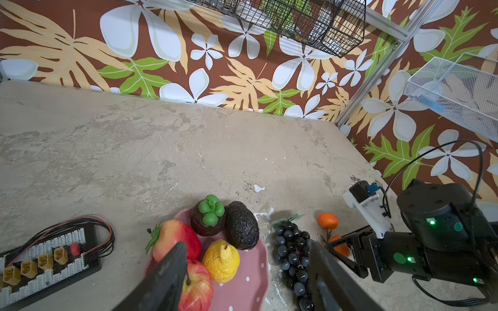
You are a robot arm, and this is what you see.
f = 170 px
**Question:** what is distance of the yellow lemon to the camera
1) 0.170 m 2) 0.556 m 3) 0.374 m 4) 0.252 m
**Answer:** 4

**Question:** How much is the width of the dark bumpy avocado at x=241, y=225?
1) 0.057 m 2) 0.015 m 3) 0.008 m 4) 0.029 m
**Answer:** 1

**Question:** What is the distance between the camera and the green-topped mangosteen at x=208, y=217?
1) 0.280 m 2) 0.193 m 3) 0.407 m
**Answer:** 1

